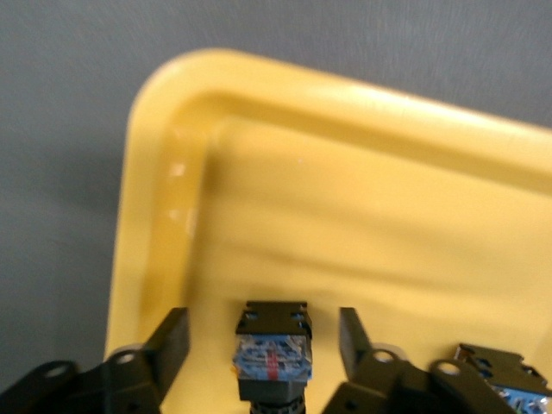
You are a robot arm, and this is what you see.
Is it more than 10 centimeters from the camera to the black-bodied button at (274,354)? Yes
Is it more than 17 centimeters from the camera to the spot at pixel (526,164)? No
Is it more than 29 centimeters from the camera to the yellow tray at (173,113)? No
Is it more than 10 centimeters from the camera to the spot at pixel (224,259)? Yes
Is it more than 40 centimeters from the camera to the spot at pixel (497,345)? No
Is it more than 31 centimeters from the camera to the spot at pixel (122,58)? No
